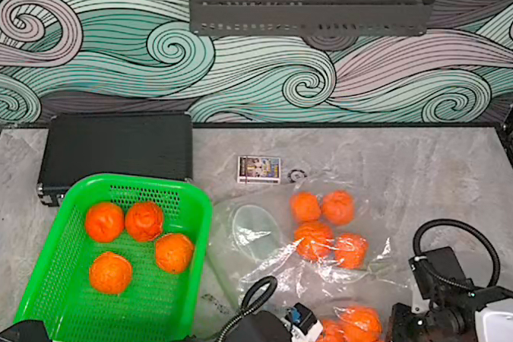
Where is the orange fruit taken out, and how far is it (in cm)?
(106, 220), 98.7 cm
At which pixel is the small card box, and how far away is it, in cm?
(251, 169), 113.5 cm
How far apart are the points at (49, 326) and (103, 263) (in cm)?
13.2
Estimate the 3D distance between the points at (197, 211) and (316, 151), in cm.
34.4
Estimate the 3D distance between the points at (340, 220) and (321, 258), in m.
0.108
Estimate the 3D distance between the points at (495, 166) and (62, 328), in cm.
92.4
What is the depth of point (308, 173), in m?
1.148
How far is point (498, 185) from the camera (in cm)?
113.5
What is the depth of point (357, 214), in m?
1.056
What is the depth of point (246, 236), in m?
1.011
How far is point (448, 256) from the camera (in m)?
0.748
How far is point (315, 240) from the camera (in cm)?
97.1
